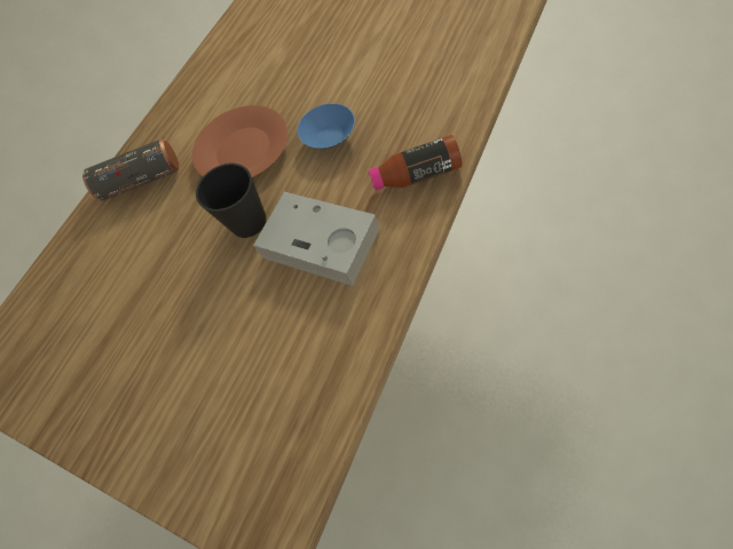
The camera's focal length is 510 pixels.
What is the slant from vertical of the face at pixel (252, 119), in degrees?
65

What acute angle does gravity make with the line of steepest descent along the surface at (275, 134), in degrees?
66

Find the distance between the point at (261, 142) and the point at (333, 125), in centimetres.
11.8

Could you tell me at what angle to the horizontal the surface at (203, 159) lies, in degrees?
23

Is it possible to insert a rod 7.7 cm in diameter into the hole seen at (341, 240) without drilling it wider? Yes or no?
No

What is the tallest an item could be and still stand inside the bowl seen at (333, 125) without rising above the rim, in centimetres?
2.3

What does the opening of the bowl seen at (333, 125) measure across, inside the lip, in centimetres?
8.6

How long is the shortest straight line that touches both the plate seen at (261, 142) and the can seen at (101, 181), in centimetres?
2.8

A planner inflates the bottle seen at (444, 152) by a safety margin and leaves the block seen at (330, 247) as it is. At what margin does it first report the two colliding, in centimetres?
4.6

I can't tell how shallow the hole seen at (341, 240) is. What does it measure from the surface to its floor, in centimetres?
0.7

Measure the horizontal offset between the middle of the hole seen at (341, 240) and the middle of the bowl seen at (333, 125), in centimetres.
21.3

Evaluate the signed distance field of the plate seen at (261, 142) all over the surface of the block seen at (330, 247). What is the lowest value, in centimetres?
7.1

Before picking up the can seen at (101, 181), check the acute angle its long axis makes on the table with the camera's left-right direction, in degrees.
18

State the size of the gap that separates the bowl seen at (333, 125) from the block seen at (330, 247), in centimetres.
8.8

